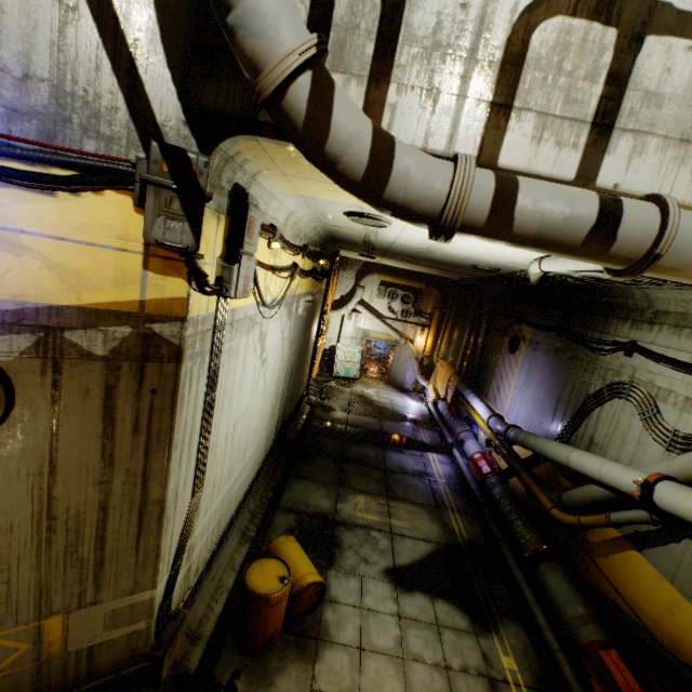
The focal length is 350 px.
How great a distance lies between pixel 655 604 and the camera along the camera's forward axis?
6.38 m

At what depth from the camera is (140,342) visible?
10.9 feet

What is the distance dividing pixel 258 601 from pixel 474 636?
14.2 feet

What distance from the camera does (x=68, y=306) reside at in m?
2.98

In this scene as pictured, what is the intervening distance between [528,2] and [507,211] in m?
1.78

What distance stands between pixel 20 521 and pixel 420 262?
12690 mm

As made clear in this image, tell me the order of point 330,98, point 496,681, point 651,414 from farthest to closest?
point 651,414, point 496,681, point 330,98

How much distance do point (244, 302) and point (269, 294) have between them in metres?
1.30

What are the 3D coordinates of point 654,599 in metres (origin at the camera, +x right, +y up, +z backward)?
(5.73, -4.71, -6.42)

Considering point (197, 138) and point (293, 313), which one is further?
point (293, 313)

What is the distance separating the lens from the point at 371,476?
36.9 ft

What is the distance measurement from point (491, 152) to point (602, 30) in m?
1.18

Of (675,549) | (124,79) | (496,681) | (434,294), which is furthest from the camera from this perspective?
(434,294)

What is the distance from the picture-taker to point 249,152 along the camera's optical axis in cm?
354

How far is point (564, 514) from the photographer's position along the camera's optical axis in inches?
310

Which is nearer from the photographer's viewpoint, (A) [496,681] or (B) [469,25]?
(B) [469,25]

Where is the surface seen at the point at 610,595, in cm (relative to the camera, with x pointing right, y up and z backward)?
(562, -530, -736)

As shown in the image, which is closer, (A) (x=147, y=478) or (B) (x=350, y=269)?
(A) (x=147, y=478)

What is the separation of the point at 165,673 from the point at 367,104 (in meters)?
6.99

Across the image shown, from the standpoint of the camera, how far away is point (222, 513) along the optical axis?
6.30 meters

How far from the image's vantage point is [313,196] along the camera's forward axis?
5.26m

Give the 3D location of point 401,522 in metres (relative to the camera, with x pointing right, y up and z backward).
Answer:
(1.50, -4.77, -9.33)

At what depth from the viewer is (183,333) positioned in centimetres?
351
